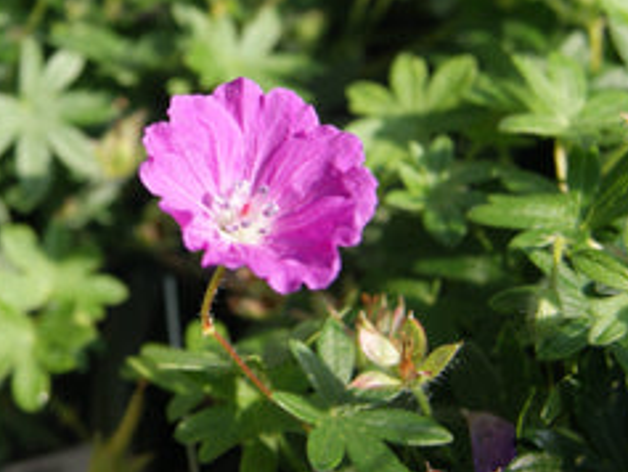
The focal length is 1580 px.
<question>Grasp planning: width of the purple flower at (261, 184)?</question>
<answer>Around 34 mm across.</answer>
